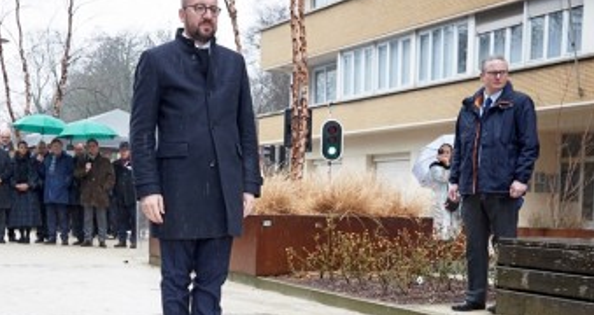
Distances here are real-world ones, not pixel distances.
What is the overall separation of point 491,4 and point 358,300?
52.3ft

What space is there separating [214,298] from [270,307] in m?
3.59

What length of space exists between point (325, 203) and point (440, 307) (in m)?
3.24

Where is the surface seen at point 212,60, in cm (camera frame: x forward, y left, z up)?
(511, 50, 57)

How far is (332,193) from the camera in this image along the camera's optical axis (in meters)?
11.3

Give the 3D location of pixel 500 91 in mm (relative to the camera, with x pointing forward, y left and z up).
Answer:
(7874, -1786, 577)

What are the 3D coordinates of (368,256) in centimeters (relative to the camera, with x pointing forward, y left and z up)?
(1016, -83, -115)

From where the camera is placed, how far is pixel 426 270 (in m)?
9.50

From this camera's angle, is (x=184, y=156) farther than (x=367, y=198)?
No

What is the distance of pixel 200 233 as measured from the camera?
489 cm

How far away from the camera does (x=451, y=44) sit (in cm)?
2475

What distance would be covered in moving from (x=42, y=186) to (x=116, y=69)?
53.5 metres

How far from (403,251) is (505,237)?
2702mm

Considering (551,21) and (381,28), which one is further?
(381,28)

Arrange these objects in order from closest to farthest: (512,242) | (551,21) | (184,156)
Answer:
(184,156) → (512,242) → (551,21)

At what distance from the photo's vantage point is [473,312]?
7871mm

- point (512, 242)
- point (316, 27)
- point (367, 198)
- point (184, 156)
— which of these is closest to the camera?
point (184, 156)

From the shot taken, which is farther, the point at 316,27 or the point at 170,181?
the point at 316,27

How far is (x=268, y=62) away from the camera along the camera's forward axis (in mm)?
33402

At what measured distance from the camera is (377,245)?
10.7 meters

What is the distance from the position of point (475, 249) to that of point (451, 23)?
57.5 feet

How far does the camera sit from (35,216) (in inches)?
678

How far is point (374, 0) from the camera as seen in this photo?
90.5 ft
